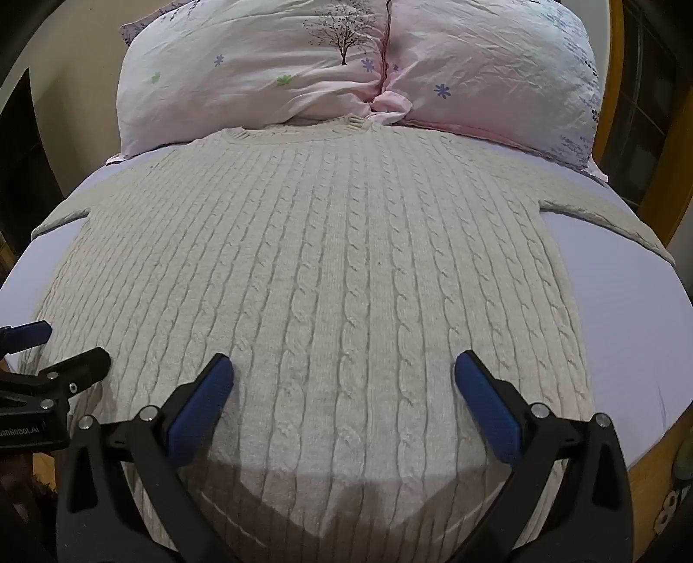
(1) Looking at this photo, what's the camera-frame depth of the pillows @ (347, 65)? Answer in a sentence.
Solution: The camera is 31.1 cm from the pillows @ (347, 65).
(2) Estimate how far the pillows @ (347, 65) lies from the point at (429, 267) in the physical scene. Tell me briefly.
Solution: Around 37.2 cm.
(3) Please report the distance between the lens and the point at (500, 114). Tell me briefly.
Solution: 31.9 cm.
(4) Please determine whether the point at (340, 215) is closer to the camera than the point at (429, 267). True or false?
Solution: false
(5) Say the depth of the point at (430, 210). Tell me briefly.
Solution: Approximately 18.6 cm.
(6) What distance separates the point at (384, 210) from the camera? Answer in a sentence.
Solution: I'd say 18.5 cm.
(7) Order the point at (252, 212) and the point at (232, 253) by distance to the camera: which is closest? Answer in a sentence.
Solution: It's the point at (232, 253).
